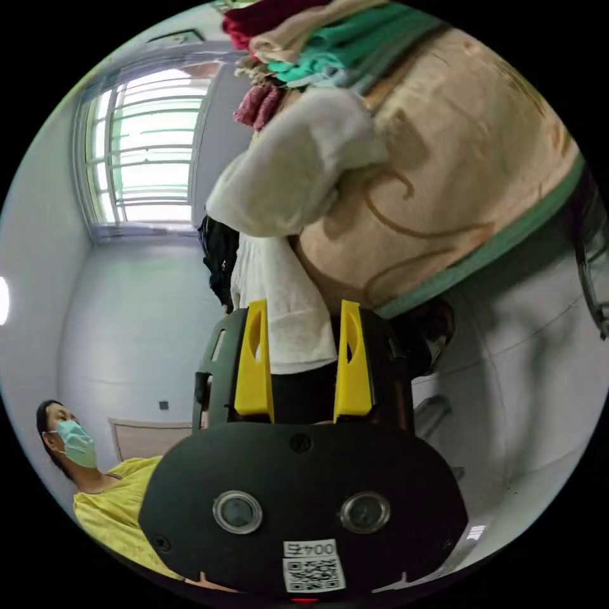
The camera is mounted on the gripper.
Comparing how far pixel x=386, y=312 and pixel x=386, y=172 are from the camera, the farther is pixel x=386, y=312.
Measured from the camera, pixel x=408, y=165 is 11 cm away.
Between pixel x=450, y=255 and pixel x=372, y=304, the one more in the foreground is pixel x=450, y=255.
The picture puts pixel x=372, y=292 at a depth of 24 cm.
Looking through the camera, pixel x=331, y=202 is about 18 cm away.
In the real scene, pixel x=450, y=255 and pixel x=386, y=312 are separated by 14 cm, point to point.
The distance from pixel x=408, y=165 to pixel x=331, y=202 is 9 cm.
